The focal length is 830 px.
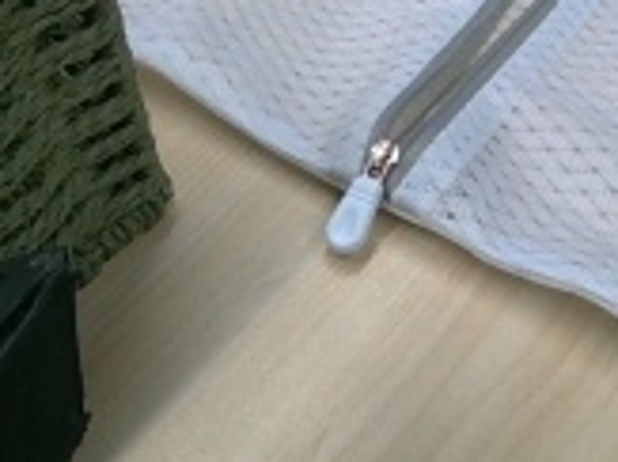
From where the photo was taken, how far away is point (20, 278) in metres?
0.089

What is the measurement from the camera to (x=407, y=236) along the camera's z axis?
21.1 cm

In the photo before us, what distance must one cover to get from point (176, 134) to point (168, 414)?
0.274 feet

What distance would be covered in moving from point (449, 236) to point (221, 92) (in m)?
0.079

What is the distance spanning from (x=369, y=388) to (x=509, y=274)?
1.86 inches

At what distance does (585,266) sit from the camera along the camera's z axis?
0.200 m

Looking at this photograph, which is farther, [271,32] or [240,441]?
[271,32]

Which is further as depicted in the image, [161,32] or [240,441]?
[161,32]

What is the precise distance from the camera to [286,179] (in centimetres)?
22.1

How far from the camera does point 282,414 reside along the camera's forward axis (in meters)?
0.183

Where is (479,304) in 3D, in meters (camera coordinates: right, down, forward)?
(0.041, 0.018, 0.199)

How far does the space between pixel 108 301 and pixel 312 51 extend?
9.8 cm

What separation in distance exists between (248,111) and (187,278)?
56 mm

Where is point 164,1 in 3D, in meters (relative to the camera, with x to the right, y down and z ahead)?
(-0.045, -0.072, 0.258)

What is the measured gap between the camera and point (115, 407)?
0.604 ft

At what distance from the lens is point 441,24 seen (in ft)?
0.837

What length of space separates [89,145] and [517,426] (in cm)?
11.3

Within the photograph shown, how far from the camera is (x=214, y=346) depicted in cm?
19.3

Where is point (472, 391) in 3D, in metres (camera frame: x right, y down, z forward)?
(0.037, 0.036, 0.186)

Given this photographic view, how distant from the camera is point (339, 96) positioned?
23.6cm
